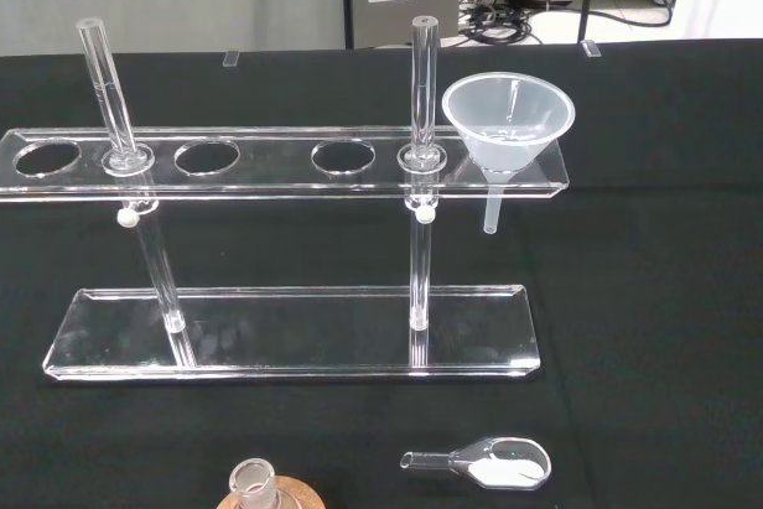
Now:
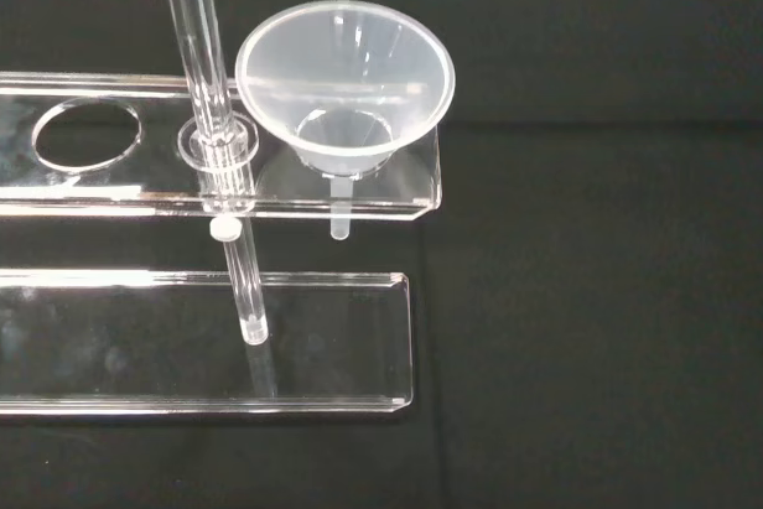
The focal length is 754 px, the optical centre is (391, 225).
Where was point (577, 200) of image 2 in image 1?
[649, 237]
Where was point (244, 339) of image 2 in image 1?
[411, 326]
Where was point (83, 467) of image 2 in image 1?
[308, 408]
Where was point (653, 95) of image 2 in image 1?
[700, 167]
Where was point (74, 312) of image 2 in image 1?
[288, 313]
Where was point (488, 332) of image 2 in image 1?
[591, 324]
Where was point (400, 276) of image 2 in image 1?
[520, 287]
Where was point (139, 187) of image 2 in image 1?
[373, 183]
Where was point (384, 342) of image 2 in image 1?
[513, 330]
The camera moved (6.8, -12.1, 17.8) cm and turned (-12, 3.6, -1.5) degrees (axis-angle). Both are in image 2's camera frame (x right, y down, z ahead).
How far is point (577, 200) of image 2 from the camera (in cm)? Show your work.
Match in image 1: (649, 237)
Lens distortion: small
With the camera's turn undone = (649, 237) rotated by (12, -3.6, 1.5) degrees = (603, 85)
Disparity in y = 85 - 200 = -115 px
Pixels from centre = 85 - 225 = -140 px
Depth = (focal length * move down - pixels from centre * move ahead) / disparity = (754 * (-12.1) - (-140) * 17.8) / (-115) = (-9123.4 - (-2492)) / (-115) = -6631.4 / (-115) = 57.7 cm
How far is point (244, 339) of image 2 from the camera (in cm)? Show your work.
Match in image 1: (411, 326)
Lens distortion: small
With the camera's turn undone = (411, 326) rotated by (12, -3.6, 1.5) degrees = (363, 167)
Disparity in y = 167 - 339 = -172 px
Pixels from centre = 167 - 225 = -58 px
Depth = (focal length * move down - pixels from centre * move ahead) / disparity = (754 * (-12.1) - (-58) * 17.8) / (-172) = (-9123.4 - (-1032.4)) / (-172) = -8091 / (-172) = 47.0 cm
